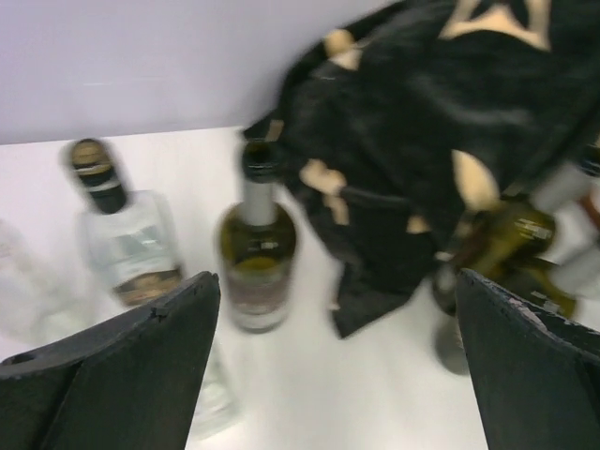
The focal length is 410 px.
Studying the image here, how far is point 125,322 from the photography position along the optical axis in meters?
0.101

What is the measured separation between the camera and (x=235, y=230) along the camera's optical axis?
33.4 centimetres

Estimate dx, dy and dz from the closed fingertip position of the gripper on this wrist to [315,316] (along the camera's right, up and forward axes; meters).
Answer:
(0.007, -0.097, 0.365)

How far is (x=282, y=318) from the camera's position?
0.485 metres

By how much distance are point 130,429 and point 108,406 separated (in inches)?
0.46

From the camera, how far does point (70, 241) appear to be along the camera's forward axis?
21.34 inches

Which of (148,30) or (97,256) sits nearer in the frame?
(97,256)

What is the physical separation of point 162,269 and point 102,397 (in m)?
0.290

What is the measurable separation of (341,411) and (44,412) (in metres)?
0.442

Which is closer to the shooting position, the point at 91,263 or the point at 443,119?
the point at 91,263

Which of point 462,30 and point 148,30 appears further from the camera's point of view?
point 148,30

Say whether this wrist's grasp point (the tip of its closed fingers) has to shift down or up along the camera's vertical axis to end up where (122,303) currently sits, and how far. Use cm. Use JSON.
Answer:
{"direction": "down", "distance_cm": 5.3}

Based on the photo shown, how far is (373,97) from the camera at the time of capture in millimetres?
455

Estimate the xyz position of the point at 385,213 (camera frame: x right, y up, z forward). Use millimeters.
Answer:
(100, 13, 462)

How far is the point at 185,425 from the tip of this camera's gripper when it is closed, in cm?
6.7

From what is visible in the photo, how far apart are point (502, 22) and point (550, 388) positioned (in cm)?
45.3

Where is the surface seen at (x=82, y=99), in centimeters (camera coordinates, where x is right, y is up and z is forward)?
(-29.8, 17.3, 59.1)

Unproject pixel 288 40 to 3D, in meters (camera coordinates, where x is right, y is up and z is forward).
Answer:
(-0.015, 0.263, 0.582)

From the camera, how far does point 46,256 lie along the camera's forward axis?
0.530m

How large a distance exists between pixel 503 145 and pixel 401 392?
0.306m

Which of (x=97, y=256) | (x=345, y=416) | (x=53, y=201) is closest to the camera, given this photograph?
(x=97, y=256)

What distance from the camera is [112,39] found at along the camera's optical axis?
1.738 ft

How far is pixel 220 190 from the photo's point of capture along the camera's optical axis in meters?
0.601

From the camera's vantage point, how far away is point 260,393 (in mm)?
462

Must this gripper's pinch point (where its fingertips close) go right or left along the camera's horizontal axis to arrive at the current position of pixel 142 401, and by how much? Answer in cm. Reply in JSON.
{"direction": "left", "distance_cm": 4.9}

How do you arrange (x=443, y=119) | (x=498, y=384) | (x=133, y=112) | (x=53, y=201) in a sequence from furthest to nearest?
1. (x=133, y=112)
2. (x=53, y=201)
3. (x=443, y=119)
4. (x=498, y=384)

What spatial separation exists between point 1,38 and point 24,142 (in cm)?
16.2
